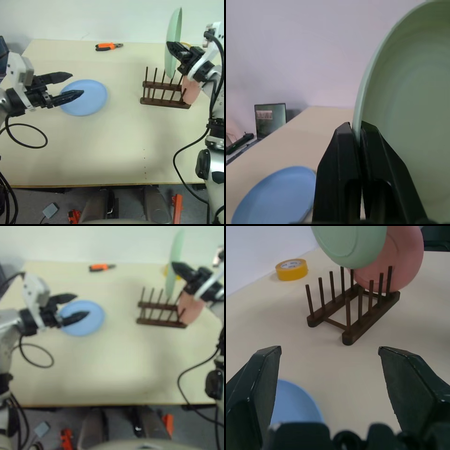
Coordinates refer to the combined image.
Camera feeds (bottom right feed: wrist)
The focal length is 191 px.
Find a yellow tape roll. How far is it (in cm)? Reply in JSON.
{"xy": [290, 269], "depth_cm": 59.6}
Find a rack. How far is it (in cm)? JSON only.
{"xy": [360, 309], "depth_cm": 34.6}
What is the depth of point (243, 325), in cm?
44.9
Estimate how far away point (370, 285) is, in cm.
34.3
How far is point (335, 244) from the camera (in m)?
0.345
